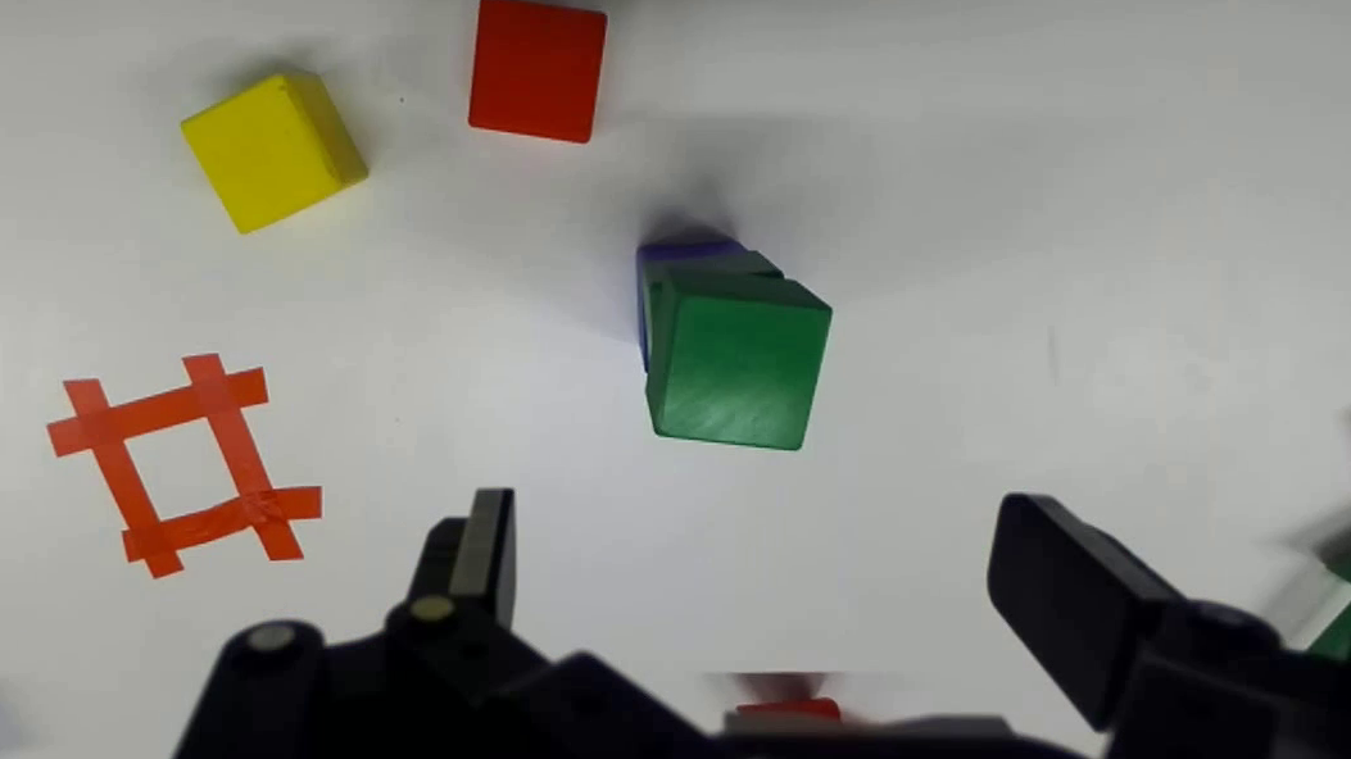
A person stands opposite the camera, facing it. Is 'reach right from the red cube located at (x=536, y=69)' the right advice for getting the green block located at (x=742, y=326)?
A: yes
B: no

B

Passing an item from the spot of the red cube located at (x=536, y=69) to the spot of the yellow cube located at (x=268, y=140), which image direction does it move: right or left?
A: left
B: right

A

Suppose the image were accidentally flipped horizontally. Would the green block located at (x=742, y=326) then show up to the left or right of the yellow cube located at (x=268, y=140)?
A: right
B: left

B

